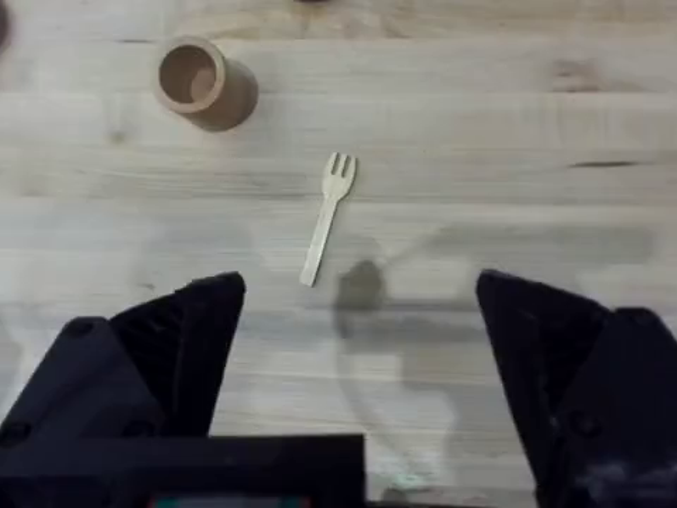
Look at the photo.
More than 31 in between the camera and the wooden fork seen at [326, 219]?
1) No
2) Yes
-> 1) No
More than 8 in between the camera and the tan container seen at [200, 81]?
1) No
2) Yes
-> 2) Yes
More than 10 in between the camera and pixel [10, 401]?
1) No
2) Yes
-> 2) Yes
